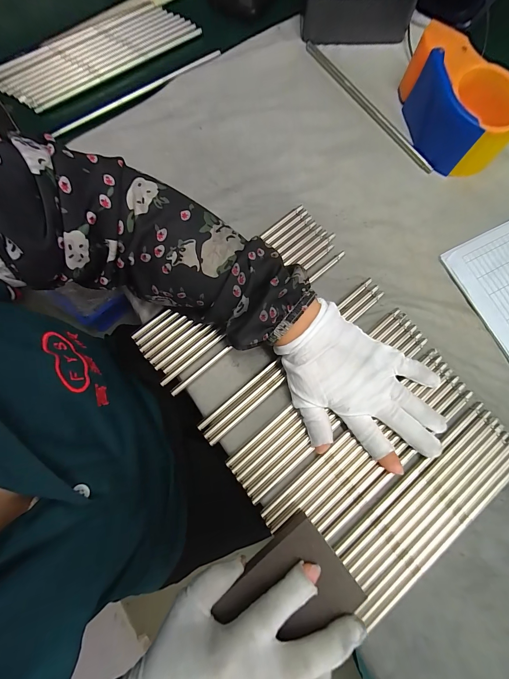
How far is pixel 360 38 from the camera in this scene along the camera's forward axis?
1.284 feet

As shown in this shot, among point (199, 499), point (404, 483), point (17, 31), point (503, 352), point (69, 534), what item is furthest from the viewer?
point (17, 31)

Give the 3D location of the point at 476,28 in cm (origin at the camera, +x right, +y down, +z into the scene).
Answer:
(29.7, -41.2, 38.7)

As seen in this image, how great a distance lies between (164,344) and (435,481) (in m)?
0.28

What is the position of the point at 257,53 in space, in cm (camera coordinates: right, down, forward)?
(0.6, -36.6, 38.6)

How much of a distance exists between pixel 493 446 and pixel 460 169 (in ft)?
1.00

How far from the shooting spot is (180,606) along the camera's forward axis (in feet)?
0.64

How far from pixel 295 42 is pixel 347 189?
23.0 cm

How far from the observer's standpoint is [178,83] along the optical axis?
370 mm

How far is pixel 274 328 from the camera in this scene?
0.748 ft

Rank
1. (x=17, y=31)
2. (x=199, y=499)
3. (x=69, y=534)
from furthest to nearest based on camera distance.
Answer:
(x=17, y=31), (x=199, y=499), (x=69, y=534)

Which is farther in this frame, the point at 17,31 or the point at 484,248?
the point at 17,31

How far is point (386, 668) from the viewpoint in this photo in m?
0.22

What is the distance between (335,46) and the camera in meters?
0.40

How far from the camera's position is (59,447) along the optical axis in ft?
0.60

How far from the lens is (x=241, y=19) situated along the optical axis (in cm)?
40.1

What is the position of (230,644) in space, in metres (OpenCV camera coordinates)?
(-0.015, 0.191, 0.170)

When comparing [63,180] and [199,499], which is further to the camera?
[199,499]

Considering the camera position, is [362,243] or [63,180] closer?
[63,180]

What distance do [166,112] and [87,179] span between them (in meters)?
0.24

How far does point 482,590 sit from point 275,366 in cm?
26.4

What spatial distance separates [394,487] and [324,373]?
0.412 ft

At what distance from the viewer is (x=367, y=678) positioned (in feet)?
2.05
